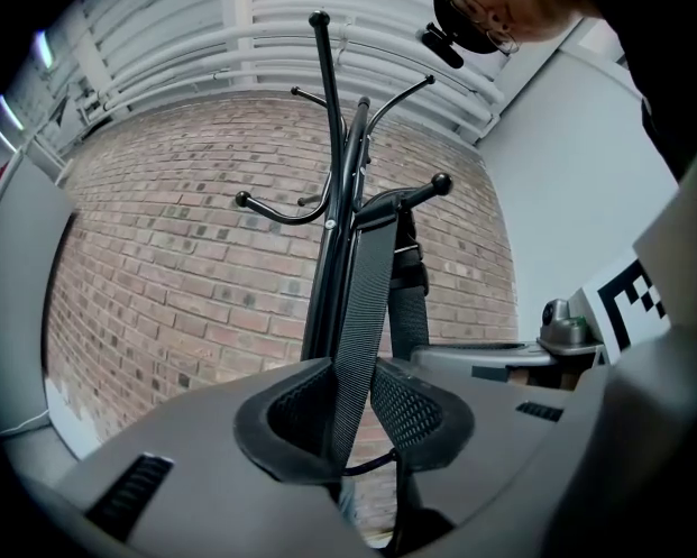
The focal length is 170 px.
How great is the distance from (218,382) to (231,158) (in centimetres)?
79.5

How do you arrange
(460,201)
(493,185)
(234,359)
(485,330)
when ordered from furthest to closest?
(493,185), (460,201), (485,330), (234,359)

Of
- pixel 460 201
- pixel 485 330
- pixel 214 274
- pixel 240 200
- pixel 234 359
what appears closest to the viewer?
pixel 240 200

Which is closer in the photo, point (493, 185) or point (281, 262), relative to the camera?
point (281, 262)

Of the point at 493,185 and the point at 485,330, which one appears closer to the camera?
the point at 485,330

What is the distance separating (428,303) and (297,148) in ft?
2.59

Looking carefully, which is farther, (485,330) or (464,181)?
(464,181)

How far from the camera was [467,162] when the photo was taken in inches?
33.31

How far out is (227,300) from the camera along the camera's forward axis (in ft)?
1.37

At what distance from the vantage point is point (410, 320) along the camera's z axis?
0.14 m

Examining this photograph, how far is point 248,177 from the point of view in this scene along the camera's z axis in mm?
514

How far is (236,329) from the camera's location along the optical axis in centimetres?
40.6

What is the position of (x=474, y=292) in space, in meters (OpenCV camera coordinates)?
(0.507, 0.056, 0.589)

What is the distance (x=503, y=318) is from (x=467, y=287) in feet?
0.90

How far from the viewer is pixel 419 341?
0.452 ft

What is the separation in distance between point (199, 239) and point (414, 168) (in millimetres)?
924

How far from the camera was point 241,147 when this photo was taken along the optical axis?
541 millimetres

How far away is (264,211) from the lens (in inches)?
7.29

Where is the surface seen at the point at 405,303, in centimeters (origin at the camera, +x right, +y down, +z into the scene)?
(5.1, 2.2, 14.6)

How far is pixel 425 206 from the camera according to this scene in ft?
2.10

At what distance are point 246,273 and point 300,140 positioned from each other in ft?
2.01

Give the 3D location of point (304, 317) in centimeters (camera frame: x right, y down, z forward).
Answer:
(-12.0, 10.5, 45.1)

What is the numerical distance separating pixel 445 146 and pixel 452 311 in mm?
1044
